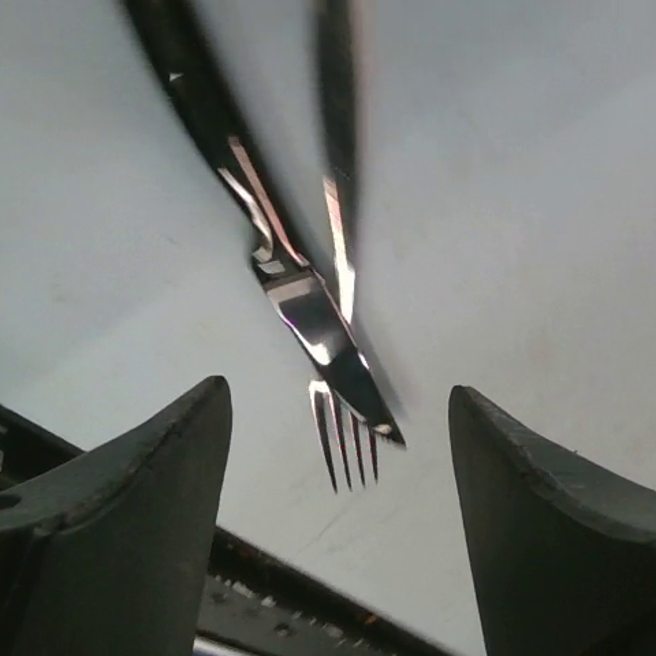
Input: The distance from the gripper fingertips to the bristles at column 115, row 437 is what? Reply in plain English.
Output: I can't spot any bristles.
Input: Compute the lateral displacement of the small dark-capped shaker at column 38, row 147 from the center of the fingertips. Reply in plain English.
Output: The camera can't see the small dark-capped shaker from here.
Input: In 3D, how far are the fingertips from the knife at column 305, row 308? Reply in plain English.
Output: Something like 2.5in.
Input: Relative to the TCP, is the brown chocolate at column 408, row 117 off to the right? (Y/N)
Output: I don't see any brown chocolate in this image.
